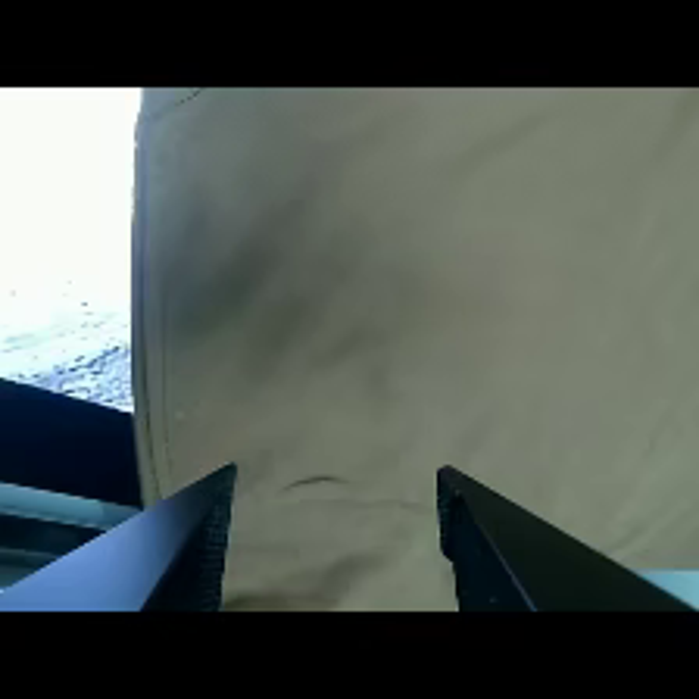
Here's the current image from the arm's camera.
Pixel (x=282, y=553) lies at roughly 319 millimetres from the camera.
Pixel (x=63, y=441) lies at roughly 263 millimetres from the camera.
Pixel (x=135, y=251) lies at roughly 242 millimetres from the camera.
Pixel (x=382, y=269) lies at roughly 289 millimetres from the camera.
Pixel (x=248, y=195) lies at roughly 250 millimetres from the camera.
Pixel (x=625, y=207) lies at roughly 333 millimetres from the camera.
